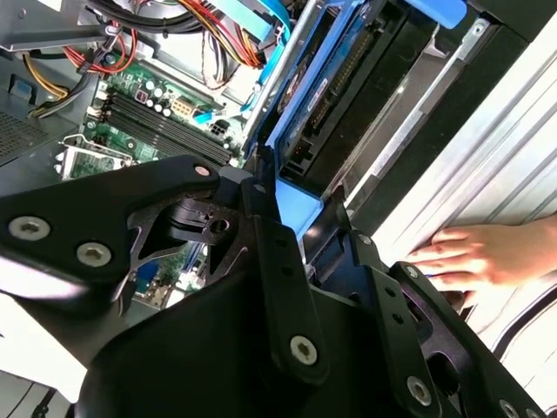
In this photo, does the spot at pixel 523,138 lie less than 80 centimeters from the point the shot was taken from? yes
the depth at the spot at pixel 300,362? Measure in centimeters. 6.1 centimeters
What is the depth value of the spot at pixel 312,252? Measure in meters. 0.142 meters
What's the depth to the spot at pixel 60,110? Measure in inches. 14.2 inches
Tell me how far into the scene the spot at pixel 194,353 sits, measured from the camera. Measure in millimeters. 61 millimeters
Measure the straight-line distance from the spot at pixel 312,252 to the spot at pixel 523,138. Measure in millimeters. 338 millimeters
